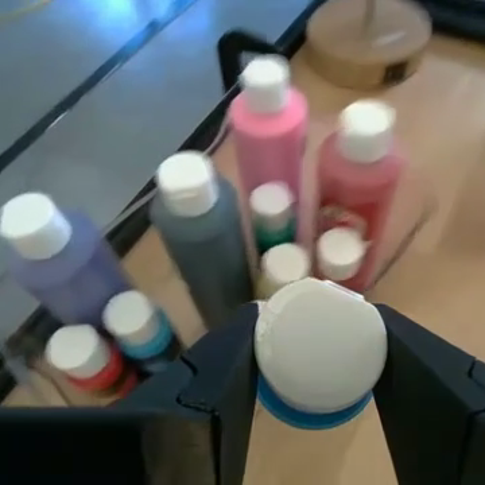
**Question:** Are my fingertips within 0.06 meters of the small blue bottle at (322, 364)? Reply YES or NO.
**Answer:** YES

